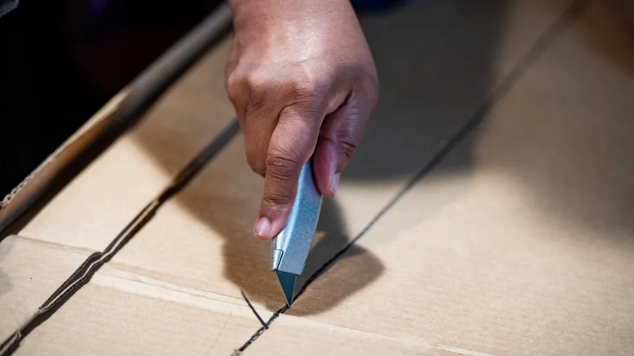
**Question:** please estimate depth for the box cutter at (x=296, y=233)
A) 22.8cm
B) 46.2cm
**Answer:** B

